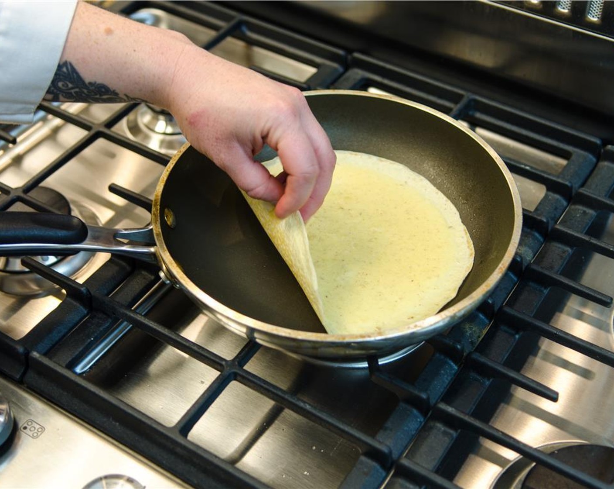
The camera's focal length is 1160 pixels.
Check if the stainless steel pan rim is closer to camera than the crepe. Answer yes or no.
Yes
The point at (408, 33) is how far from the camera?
1128 millimetres
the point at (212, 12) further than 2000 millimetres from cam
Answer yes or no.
No
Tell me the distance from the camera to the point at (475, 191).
983 millimetres
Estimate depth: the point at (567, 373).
901 millimetres
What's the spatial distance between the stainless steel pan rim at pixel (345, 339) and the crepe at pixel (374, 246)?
170 millimetres
